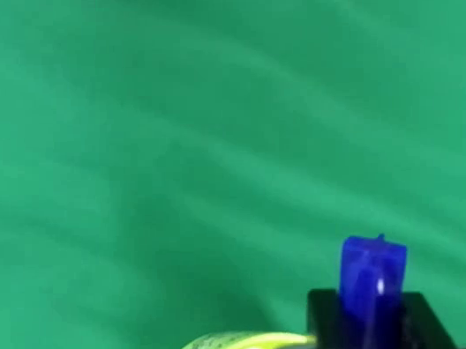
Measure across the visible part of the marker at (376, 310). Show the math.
Physical span ≈ 1.5 cm
Endpoints: (341, 308), (401, 312)
Span in the image = √((401 - 341)² + (312 - 308)²) = 60 px
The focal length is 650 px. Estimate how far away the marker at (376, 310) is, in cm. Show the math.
Depth = focal length · physical span / span in the image = 650 · 1.5 / 60 = 16.2 cm
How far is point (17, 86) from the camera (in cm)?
34.8
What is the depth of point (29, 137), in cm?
34.7
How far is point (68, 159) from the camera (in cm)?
35.2
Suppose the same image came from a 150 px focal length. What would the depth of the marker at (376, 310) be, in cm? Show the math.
Depth = focal length · physical span / span in the image = 150 · 1.5 / 60 = 3.8 cm
